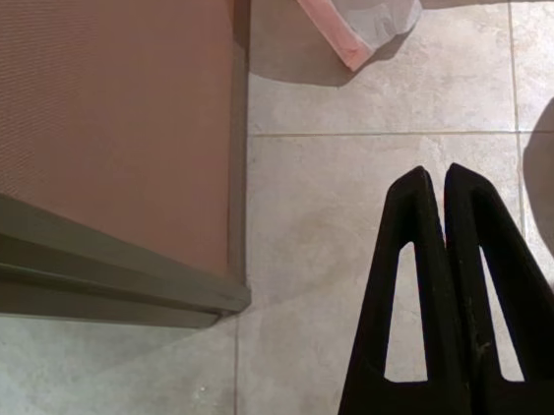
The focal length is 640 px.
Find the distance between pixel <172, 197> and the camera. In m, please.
Pixel <172, 197> sits about 0.458 meters away.

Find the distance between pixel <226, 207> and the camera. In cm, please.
Close to 66.1 centimeters.

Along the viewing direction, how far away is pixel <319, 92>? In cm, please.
It's about 75.6 centimeters away.

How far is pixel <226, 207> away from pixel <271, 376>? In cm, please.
My estimate is 18.3 centimeters.

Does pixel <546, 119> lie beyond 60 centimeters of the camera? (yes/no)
Yes.

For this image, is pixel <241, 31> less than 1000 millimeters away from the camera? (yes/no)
Yes.

